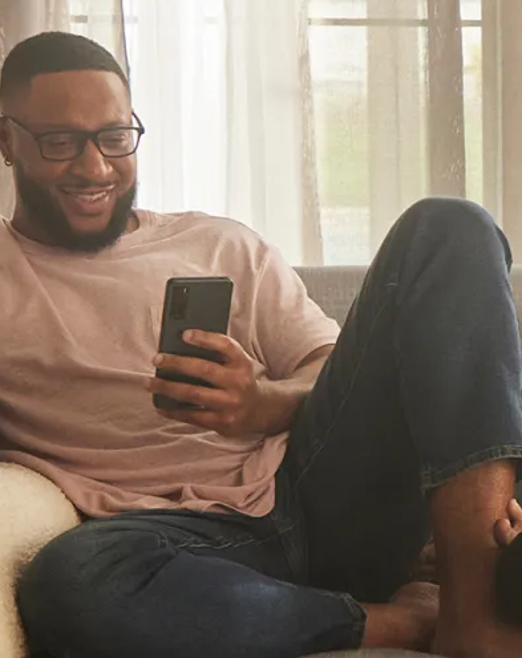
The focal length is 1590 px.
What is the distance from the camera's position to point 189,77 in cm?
309

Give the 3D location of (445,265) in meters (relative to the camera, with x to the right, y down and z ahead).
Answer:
(0.20, -0.07, 1.75)

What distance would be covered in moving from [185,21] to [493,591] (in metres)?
1.68

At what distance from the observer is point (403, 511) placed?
189 cm

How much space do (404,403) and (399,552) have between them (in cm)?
25

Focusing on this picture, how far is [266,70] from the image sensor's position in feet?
10.1

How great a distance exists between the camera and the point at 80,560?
1666mm

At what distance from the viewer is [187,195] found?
3106 mm

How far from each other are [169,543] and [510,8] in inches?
63.7

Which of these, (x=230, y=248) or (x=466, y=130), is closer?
(x=230, y=248)

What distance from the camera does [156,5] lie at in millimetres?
3049

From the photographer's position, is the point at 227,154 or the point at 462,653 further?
the point at 227,154

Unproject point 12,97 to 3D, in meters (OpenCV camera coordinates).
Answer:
(-0.35, -0.32, 2.26)

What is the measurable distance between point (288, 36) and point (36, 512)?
4.87 ft

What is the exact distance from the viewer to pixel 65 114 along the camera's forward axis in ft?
7.24

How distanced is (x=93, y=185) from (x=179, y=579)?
0.69m

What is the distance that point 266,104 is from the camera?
10.1 feet

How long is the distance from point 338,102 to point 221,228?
91 centimetres

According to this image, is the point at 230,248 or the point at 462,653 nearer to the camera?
the point at 462,653

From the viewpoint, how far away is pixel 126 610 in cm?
164

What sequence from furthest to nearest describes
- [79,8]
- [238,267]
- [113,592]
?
[79,8], [238,267], [113,592]

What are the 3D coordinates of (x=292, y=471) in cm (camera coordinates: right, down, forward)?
(4, 17, 193)

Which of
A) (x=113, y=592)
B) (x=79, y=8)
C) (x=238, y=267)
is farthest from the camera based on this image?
(x=79, y=8)
